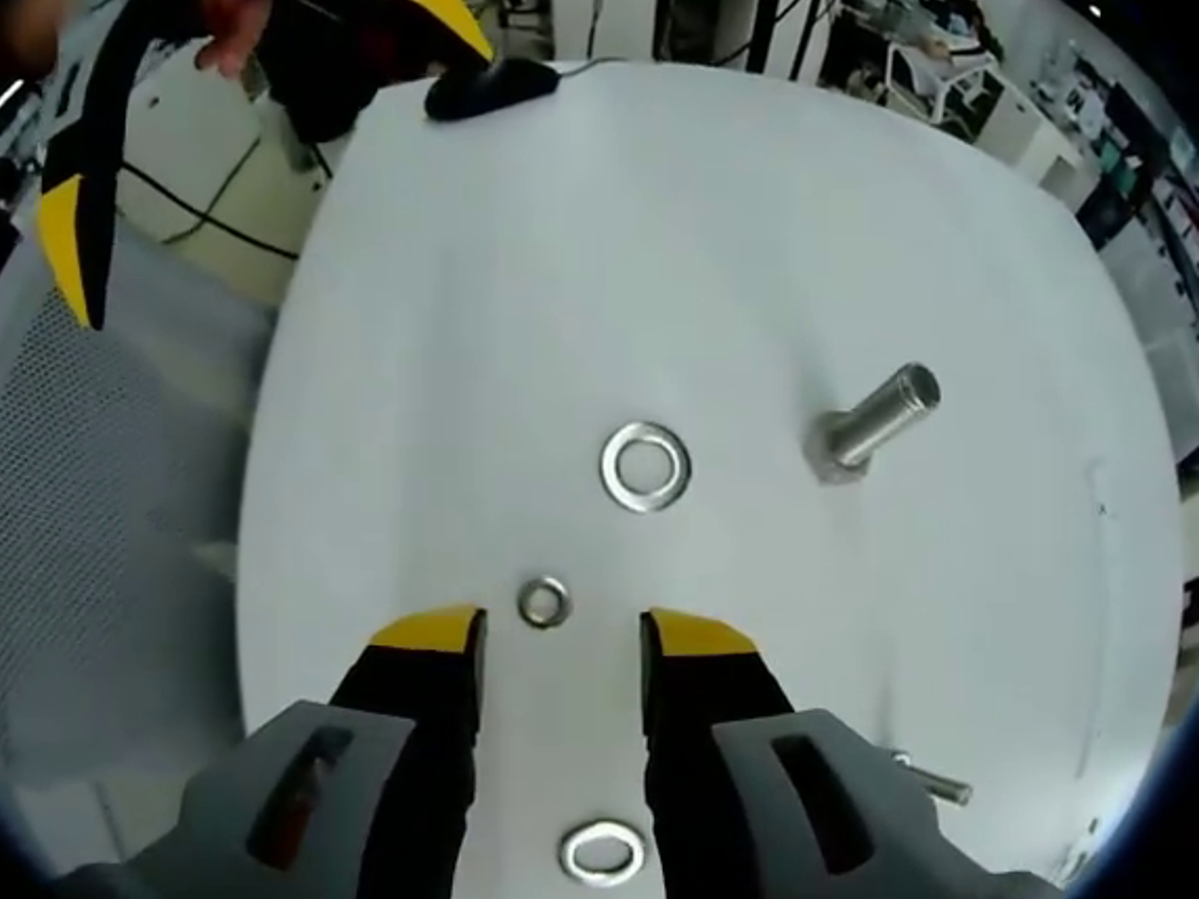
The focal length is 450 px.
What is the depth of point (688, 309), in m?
0.197
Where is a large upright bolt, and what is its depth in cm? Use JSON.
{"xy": [879, 418], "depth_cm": 12.3}
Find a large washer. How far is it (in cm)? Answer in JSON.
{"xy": [648, 466], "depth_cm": 16.9}
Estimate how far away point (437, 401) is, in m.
0.186
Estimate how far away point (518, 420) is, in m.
0.180
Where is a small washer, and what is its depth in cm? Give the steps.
Position in the image: (543, 602)
Opposite edges: (518, 603), (571, 603)
Apparent span = 571 - 518 = 53 px
Actual span ~ 1.9 cm
Depth = focal length * actual span / apparent span = 450 * 1.9 / 53 = 16.1 cm
